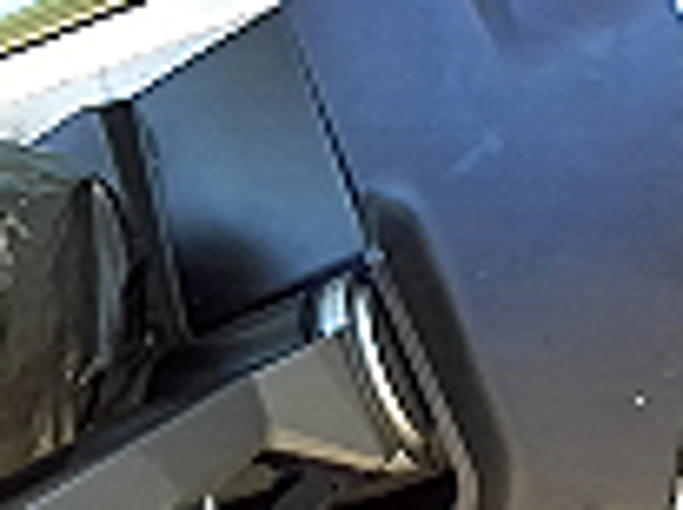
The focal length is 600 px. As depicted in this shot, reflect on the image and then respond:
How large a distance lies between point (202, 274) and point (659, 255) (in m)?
0.344

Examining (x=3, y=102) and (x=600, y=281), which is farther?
(x=3, y=102)

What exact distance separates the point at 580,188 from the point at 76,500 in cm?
32.6

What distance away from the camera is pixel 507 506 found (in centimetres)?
36.8

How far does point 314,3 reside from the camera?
1.563 ft

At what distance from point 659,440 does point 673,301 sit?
8.0 cm

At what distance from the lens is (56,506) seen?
0.552 ft

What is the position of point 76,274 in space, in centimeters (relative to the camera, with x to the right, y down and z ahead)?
(-15.8, 1.2, 35.0)

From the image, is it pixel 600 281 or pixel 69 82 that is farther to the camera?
pixel 69 82

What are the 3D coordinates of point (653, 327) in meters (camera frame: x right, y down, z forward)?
(0.180, 0.042, 0.356)

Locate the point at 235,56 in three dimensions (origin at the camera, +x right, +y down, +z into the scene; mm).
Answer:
(-95, -177, 526)

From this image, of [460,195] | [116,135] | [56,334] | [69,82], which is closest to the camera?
[56,334]

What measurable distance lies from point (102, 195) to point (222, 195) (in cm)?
13.4

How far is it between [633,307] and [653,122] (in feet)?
0.368

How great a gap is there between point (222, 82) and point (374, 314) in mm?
281

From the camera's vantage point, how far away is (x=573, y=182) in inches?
15.01

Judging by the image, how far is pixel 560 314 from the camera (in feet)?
1.225

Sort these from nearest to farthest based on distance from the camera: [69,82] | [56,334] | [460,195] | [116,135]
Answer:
[56,334], [460,195], [116,135], [69,82]

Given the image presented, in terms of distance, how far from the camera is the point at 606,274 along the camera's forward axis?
1.207ft

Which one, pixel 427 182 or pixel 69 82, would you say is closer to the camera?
pixel 427 182

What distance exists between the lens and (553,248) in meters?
0.380

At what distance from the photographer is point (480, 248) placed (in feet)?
1.298

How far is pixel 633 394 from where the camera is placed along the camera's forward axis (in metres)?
0.356
